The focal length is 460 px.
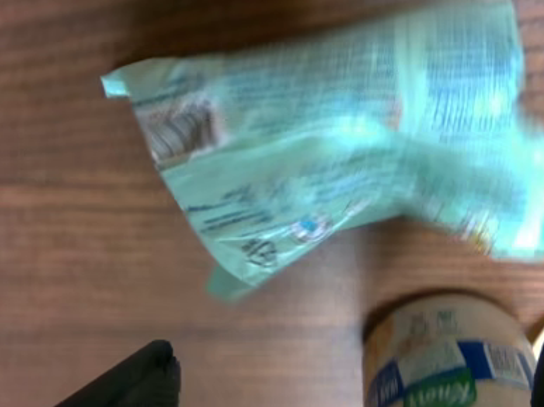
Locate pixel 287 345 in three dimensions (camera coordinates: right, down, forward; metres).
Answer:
(0.007, 0.061, 0.196)

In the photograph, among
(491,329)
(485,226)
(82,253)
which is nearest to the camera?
(485,226)

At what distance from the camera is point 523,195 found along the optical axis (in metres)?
0.100

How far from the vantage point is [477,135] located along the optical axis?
0.098m

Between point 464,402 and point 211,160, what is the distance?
0.102 meters

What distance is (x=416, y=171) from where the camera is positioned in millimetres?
109

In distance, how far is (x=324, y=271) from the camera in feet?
0.566

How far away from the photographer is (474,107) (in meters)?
0.094

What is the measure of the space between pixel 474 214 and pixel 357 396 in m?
0.134

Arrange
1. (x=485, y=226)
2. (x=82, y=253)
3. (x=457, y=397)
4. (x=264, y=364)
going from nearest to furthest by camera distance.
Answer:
(x=485, y=226) < (x=457, y=397) < (x=82, y=253) < (x=264, y=364)

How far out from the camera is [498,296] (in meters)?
0.168

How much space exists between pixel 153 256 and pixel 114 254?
15 mm

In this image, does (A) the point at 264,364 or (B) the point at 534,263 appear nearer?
(B) the point at 534,263

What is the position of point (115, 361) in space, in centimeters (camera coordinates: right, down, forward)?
(-6.9, 7.1, 21.5)

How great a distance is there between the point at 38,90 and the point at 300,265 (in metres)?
0.103

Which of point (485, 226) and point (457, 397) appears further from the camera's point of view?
point (457, 397)

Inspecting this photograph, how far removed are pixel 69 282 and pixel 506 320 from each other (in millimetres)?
172

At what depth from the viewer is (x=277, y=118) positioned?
0.368 feet

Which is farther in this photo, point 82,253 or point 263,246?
point 82,253

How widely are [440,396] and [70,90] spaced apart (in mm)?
148

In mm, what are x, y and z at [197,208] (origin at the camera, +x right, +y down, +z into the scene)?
(-21, 1, 133)

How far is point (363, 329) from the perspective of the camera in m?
0.186

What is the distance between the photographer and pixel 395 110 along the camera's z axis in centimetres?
10.0
